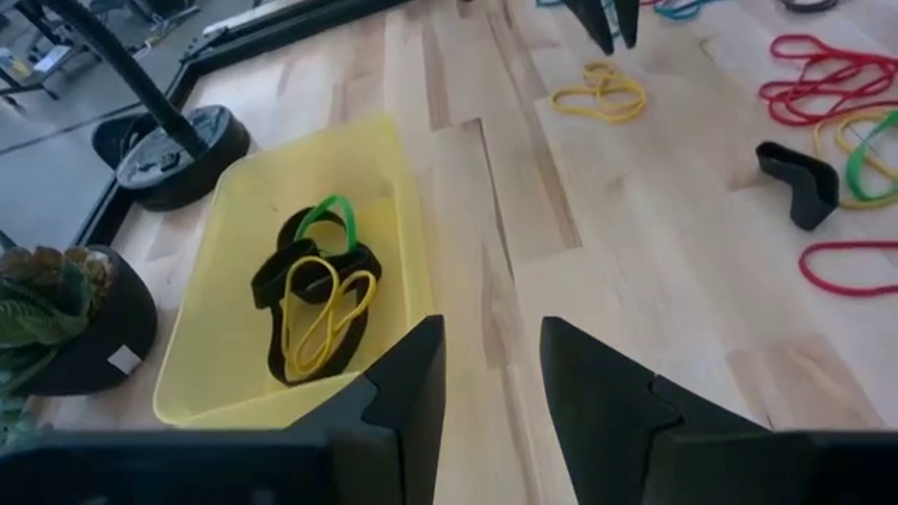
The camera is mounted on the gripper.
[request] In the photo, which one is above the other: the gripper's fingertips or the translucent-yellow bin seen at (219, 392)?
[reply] The gripper's fingertips.
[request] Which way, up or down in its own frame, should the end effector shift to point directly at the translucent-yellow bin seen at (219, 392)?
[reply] Down.
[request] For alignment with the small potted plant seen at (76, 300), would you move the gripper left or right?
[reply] Left.
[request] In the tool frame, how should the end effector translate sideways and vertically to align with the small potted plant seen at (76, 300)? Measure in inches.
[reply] Left: 8.9 inches / down: 2.2 inches.
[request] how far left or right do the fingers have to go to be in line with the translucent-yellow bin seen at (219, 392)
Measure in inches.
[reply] Left: 5.1 inches.
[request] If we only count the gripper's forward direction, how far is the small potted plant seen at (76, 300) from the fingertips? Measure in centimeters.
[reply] 13.6 centimeters.
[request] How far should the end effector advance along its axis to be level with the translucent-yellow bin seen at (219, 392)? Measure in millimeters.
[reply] 98 millimeters.
